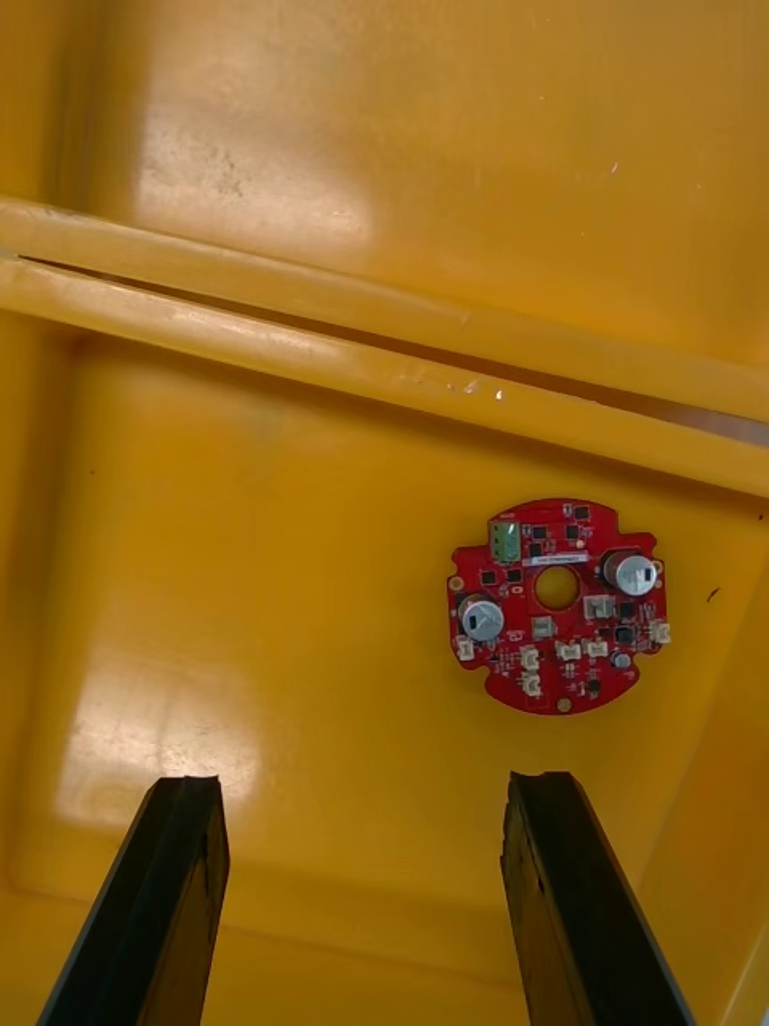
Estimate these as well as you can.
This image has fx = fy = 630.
Operator: Is the spare circuit board more than 12 centimetres wide, edge to edge? Answer yes or no.
Robot: No.
